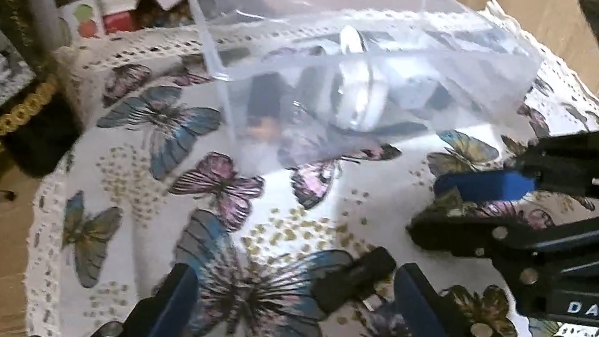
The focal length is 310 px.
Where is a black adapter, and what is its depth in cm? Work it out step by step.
Pixel: (354, 277)
Edge pixels: (345, 264), (364, 297)
Size in pixels = √((364 − 345)² + (297 − 264)²) = 38 px
True size ≈ 1.8 cm
Depth = focal length × true size ÷ size in pixels = 310 × 1.8 ÷ 38 = 14.7 cm
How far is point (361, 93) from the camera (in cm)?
15.5
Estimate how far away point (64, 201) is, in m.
0.161
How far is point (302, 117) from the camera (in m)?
0.155
